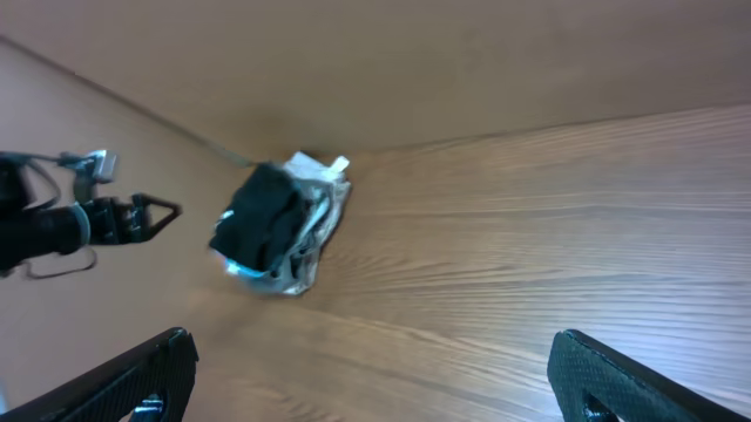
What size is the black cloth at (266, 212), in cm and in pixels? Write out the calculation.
True span ≈ 20.2 cm
Edges: (240, 263), (287, 175)
Span in the image = √((287 - 240)² + (263 - 175)²) = 100 px
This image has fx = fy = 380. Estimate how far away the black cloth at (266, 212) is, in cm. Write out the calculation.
Depth = focal length × true span / span in the image = 380 × 20.2 / 100 = 76.8 cm
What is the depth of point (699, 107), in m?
0.543
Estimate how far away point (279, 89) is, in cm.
72.4
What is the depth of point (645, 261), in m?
0.499
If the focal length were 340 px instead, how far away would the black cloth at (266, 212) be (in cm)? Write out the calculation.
Depth = focal length × true span / span in the image = 340 × 20.2 / 100 = 68.7 cm
